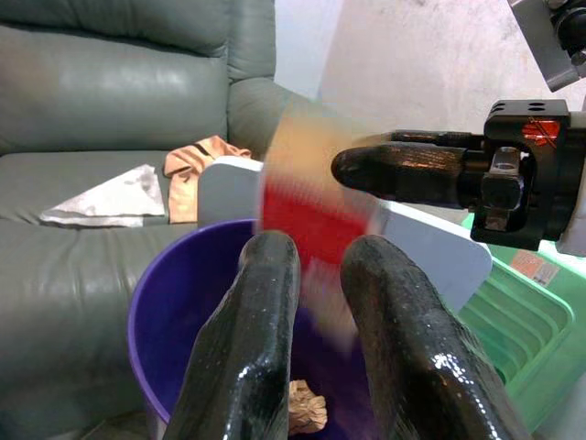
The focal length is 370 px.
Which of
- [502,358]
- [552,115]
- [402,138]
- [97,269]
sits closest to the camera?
[552,115]

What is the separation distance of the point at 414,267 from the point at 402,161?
4.34 inches

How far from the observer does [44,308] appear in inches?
18.34

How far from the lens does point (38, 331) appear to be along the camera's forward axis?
0.462m

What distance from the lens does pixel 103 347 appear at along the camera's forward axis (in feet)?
1.683

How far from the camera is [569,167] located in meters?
0.147

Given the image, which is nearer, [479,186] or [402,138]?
[479,186]

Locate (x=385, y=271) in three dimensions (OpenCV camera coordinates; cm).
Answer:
(1.7, 1.0, 7.4)

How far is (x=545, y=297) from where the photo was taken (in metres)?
0.601

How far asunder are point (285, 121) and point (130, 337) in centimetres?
19.4

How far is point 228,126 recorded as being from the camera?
98.1 cm

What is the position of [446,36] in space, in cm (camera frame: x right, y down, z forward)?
(41.2, -51.8, 102.9)

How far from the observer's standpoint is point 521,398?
65.1 centimetres

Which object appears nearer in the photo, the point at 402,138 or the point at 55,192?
the point at 402,138

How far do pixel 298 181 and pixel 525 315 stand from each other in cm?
58.2

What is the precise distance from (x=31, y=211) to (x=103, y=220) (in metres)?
0.108

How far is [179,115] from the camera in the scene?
0.896m

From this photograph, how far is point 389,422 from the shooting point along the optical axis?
0.213 feet

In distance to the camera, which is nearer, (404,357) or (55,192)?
(404,357)

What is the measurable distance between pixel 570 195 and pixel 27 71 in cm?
98.3

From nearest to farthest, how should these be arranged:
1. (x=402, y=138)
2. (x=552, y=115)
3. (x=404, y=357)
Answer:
(x=404, y=357) < (x=552, y=115) < (x=402, y=138)

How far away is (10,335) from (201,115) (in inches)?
25.01

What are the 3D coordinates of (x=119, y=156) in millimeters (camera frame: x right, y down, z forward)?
(-407, -148, 838)
